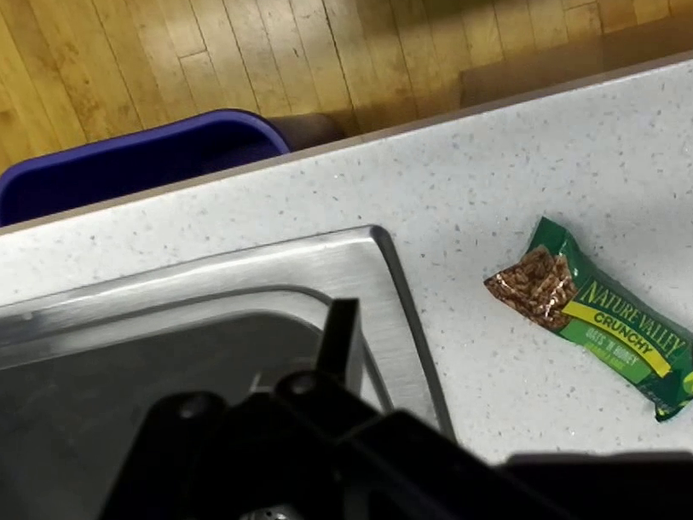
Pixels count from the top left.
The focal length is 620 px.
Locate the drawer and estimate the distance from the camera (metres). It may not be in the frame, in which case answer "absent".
absent
How far does the green packet located at (611, 319) lie from the point of view of this shot, in metres? It may not be in the frame, in which case answer "absent".
0.305
The purple bin located at (132, 176) is how far from the camera, in metres? It may not be in the frame, in which case answer "absent".
0.824
